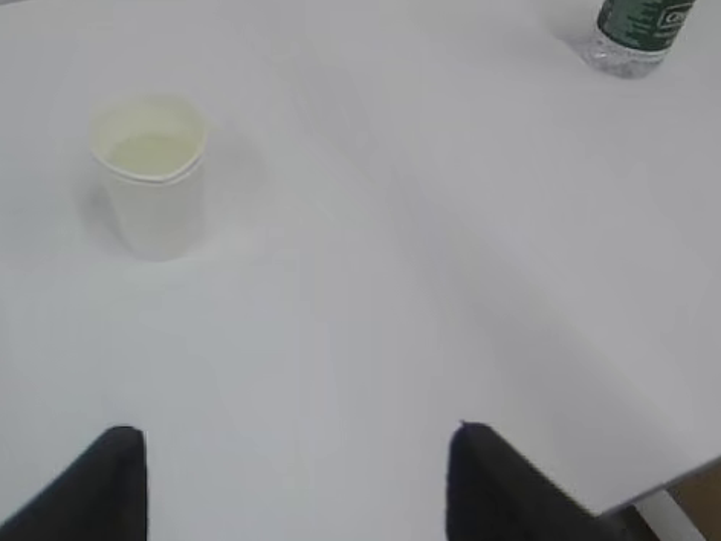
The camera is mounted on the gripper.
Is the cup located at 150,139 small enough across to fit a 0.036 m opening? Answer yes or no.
no
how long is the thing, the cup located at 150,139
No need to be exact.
The longest side of the cup located at 150,139 is approximately 0.10 m.
